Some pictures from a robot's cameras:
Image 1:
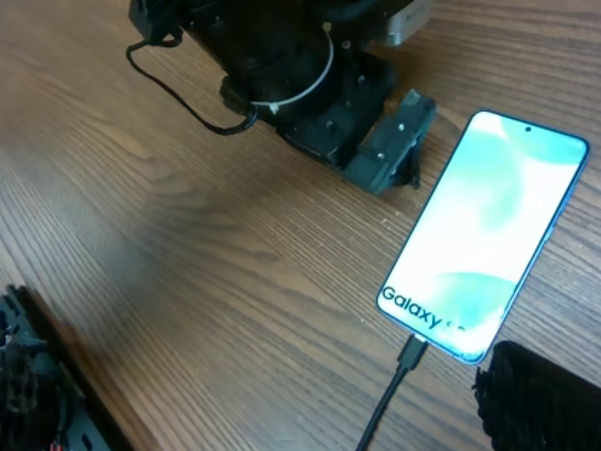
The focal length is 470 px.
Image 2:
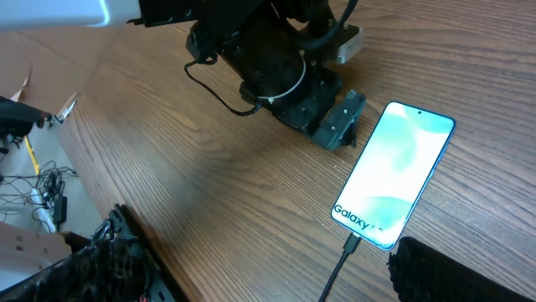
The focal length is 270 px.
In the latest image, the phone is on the right.
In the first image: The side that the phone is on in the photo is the right.
